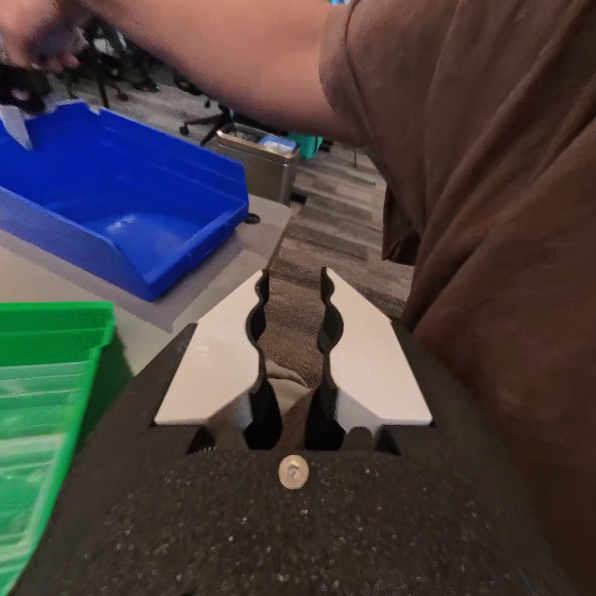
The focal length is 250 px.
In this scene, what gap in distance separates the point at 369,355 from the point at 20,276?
406mm

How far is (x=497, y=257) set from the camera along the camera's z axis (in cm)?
13.3

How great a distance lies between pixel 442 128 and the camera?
169mm

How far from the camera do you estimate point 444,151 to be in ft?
0.57

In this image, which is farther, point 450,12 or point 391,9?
point 391,9

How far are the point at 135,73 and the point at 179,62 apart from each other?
3.63m

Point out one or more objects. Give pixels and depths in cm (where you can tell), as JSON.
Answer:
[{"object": "carpet", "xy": [329, 232], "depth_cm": 158.3}, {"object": "metal bin", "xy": [258, 161], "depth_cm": 131.9}, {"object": "blue drawer", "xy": [122, 200], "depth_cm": 40.2}, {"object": "beige table", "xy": [258, 245], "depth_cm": 40.2}, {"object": "green drawer", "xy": [48, 371]}]

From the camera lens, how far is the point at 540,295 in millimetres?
121

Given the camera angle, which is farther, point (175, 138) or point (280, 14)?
point (175, 138)

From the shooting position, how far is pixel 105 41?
2.62 meters

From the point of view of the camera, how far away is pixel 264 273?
128mm

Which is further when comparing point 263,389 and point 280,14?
point 280,14

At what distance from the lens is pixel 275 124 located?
0.934 feet

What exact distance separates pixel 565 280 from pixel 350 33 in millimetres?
227

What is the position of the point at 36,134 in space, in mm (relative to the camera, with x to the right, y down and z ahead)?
(-359, -224, 344)

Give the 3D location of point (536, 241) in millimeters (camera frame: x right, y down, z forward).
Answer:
(115, -27, 120)

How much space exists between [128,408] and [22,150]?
1.592 ft

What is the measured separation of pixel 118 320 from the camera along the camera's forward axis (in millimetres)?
278
